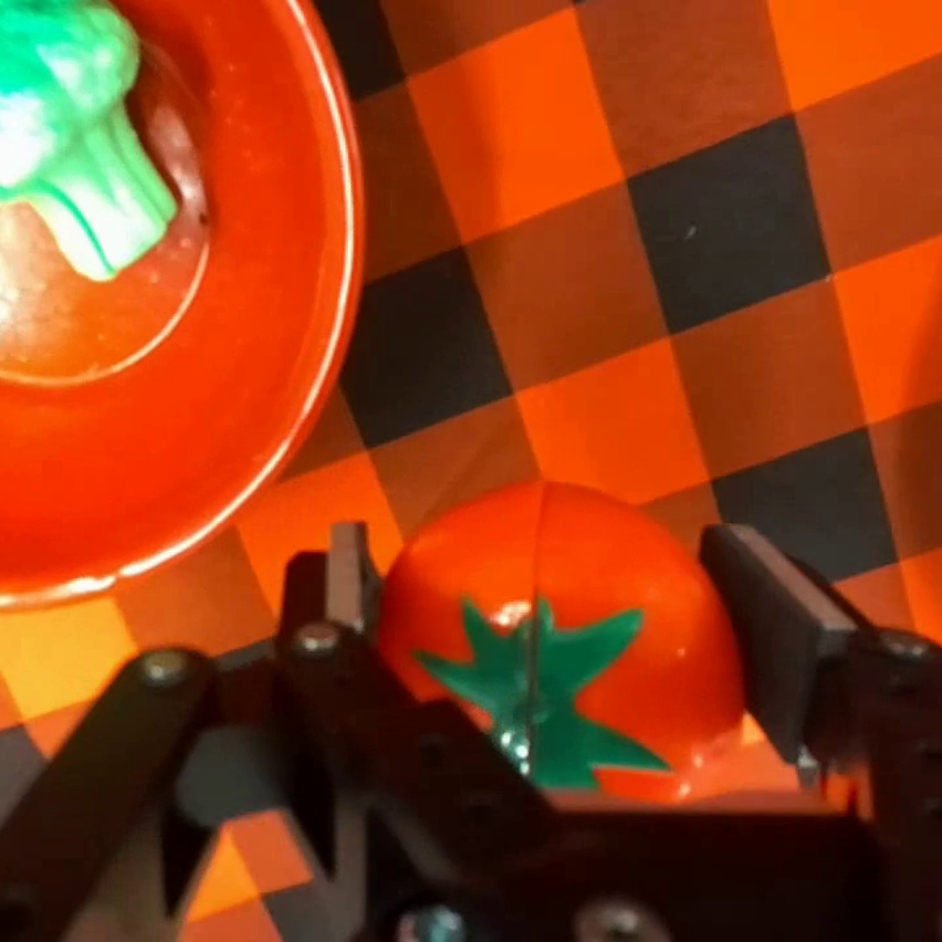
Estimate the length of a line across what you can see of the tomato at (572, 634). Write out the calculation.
Real span ≈ 5.7 cm
Edges: (425, 527), (729, 750)
Apparent span = √((729 - 425)² + (750 - 527)²) = 377 px
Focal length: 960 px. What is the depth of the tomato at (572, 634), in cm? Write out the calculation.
Distance = focal length × real span / apparent span = 960 × 5.7 / 377 = 14.5 cm
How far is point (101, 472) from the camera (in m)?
0.230
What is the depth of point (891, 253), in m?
0.235
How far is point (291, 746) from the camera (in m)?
0.116
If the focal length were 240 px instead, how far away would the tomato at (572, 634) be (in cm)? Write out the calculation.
Distance = focal length × real span / apparent span = 240 × 5.7 / 377 = 3.6 cm
